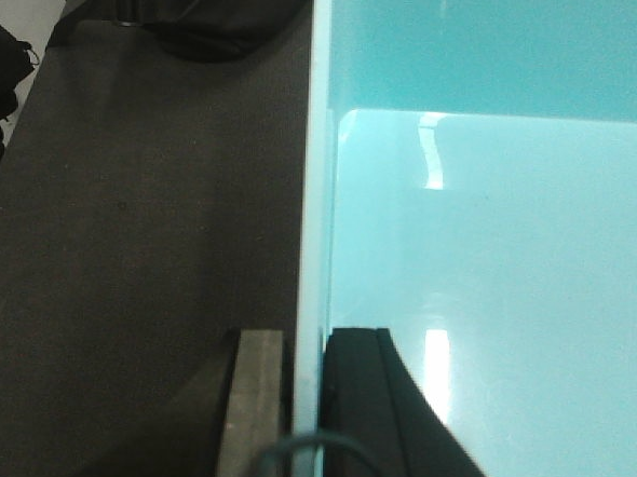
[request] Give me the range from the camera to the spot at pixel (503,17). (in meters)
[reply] approx. 0.205 m
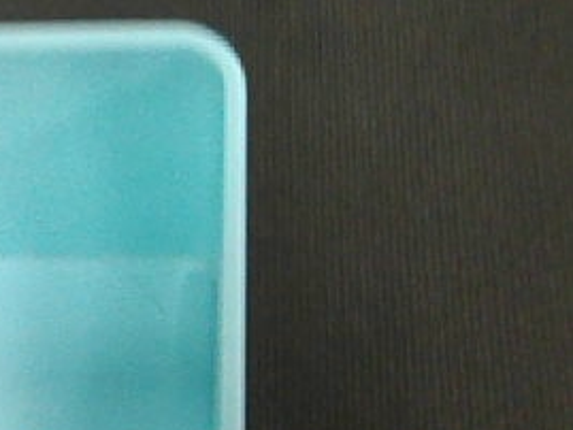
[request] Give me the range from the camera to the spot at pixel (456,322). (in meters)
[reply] approx. 0.294 m
